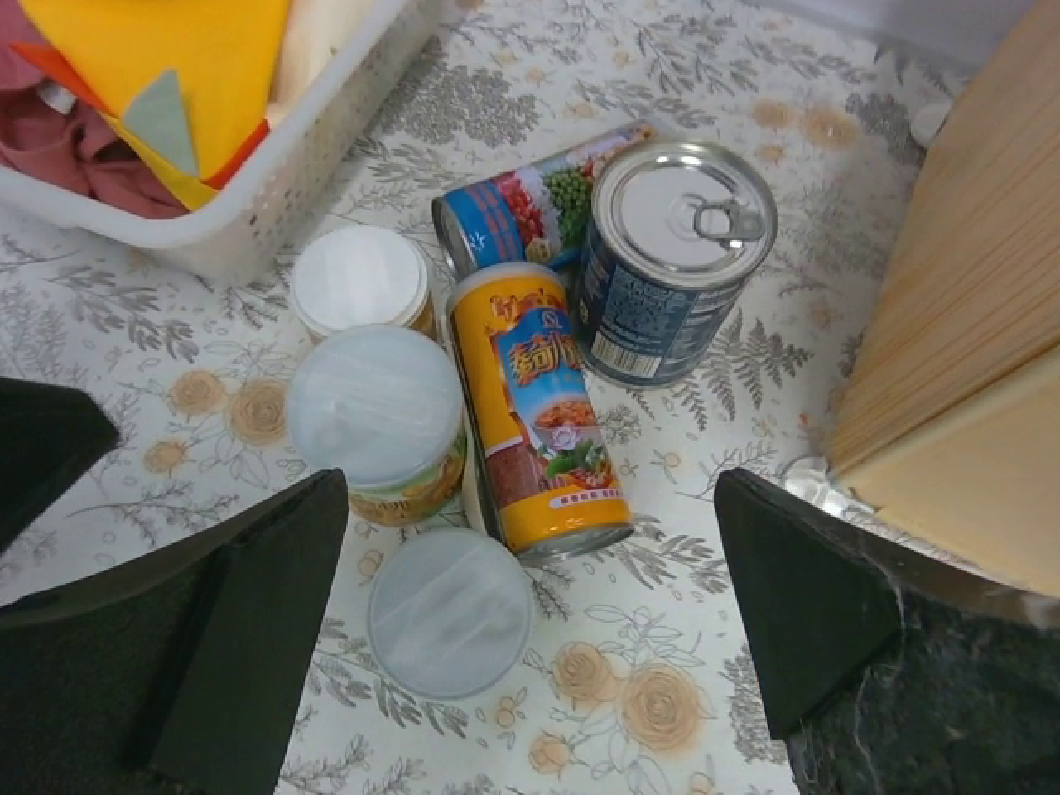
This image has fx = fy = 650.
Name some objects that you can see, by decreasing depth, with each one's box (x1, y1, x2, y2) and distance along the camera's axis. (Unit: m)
- pink cloth: [0, 0, 187, 219], 0.365 m
- blue fruit can: [432, 121, 656, 278], 0.349 m
- yellow cloth: [20, 0, 290, 207], 0.331 m
- white plastic basket: [0, 0, 441, 285], 0.325 m
- jar with white lid: [290, 225, 437, 343], 0.311 m
- blue fruit can: [573, 141, 777, 388], 0.292 m
- orange drink can: [449, 263, 633, 565], 0.287 m
- jar with white lid: [287, 325, 467, 527], 0.273 m
- wooden box: [830, 0, 1060, 596], 0.249 m

